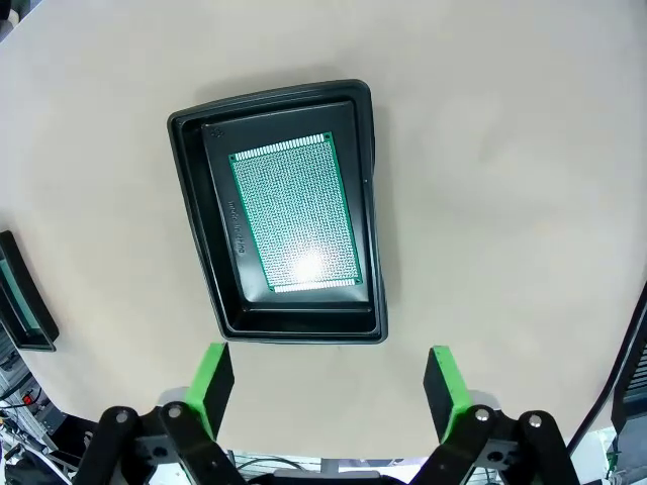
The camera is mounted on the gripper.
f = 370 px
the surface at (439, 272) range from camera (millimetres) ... 274
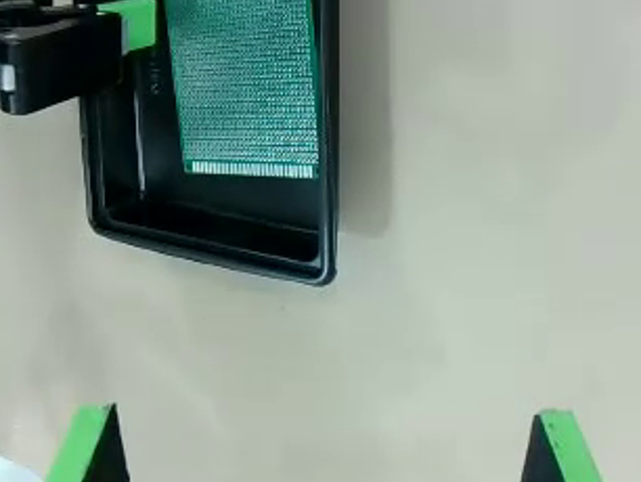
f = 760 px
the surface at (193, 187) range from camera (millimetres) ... 366
